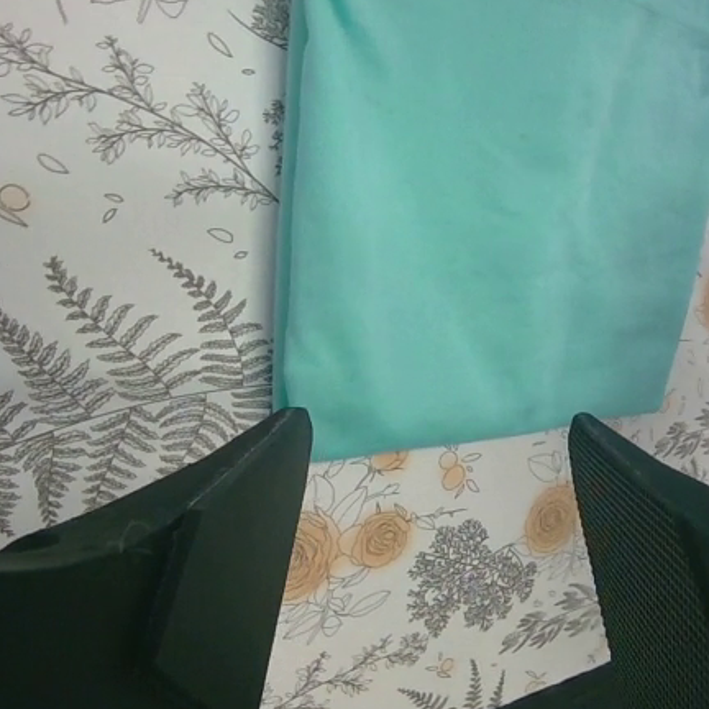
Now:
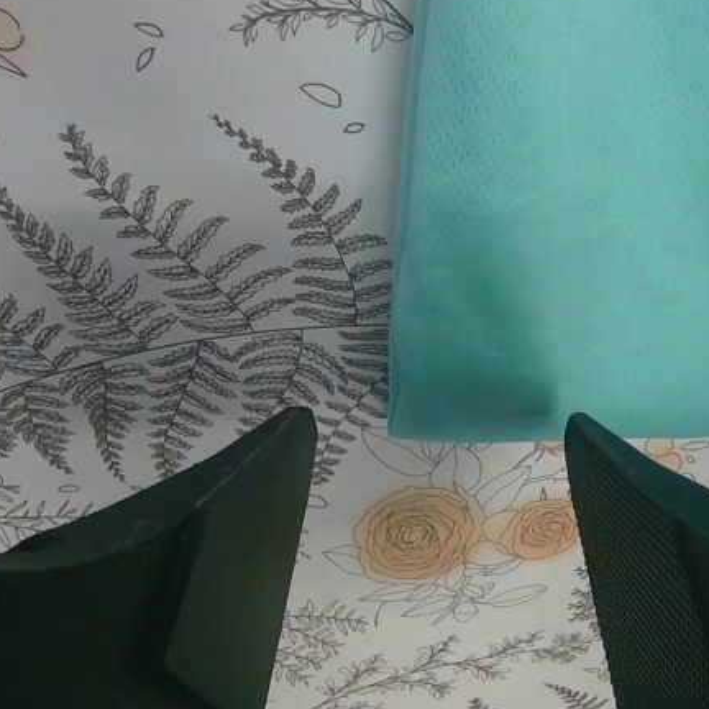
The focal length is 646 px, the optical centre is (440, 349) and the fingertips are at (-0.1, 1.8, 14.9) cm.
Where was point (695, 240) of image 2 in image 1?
[450, 307]
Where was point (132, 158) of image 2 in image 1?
[93, 278]
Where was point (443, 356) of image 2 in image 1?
[313, 393]
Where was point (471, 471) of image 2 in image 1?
[327, 495]
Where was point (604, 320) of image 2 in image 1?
[410, 359]
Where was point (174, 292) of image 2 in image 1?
[115, 371]
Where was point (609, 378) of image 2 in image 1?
[418, 399]
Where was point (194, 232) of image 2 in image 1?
[133, 326]
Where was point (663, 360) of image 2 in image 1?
[444, 386]
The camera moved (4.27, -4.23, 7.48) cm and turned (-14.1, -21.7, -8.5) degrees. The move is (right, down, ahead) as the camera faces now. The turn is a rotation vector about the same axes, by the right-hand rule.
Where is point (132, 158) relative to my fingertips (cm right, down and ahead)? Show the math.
Match in image 1: (93, 278)
Lens distortion: small
With the camera's turn undone = (93, 278) rotated by (14.1, 21.7, 8.5) degrees = (379, 95)
Parallax in x = 379 - 132 = 247 px
Pixels from centre = 379 - 440 = -61 px
Depth = (focal length * move right - pixels from centre * move ahead) / parallax = (646 * 4.27 - (-61) * 7.48) / 247 = (2758.42 - (-456.28)) / 247 = 3214.7 / 247 = 13.0 cm
Right of the camera = (x - centre x) * depth / focal length = (132 - 440) * 13.0 / 646 = -6.2 cm
Down from the camera = (y - centre y) * depth / focal length = (158 - 349) * 13.0 / 646 = -3.8 cm
Offset = (right, down, depth) - fingertips = (-6.2, -3.8, 13.0) - (-0.1, 1.8, 14.9) = (-6.1, -5.6, -1.9) cm
Between the fingers? no
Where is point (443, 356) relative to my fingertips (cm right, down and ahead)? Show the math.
Match in image 1: (313, 393)
Lens distortion: small
With the camera's turn undone = (313, 393) rotated by (14.1, 21.7, 8.5) degrees = (568, 230)
Parallax in y = 230 - 356 = -126 px
Pixels from centre = 230 - 349 = -119 px
Depth = (focal length * move down - pixels from centre * move ahead) / parallax = (646 * (-4.23) - (-119) * 7.48) / (-126) = (-2732.58 - (-890.12)) / (-126) = -1842.46 / (-126) = 14.6 cm
Right of the camera = (x - centre x) * depth / focal length = (443 - 440) * 14.6 / 646 = 0.1 cm
Down from the camera = (y - centre y) * depth / focal length = (356 - 349) * 14.6 / 646 = 0.2 cm
Offset = (right, down, depth) - fingertips = (0.1, 0.2, 14.6) - (-0.1, 1.8, 14.9) = (0.2, -1.6, -0.3) cm
Between the fingers? maybe
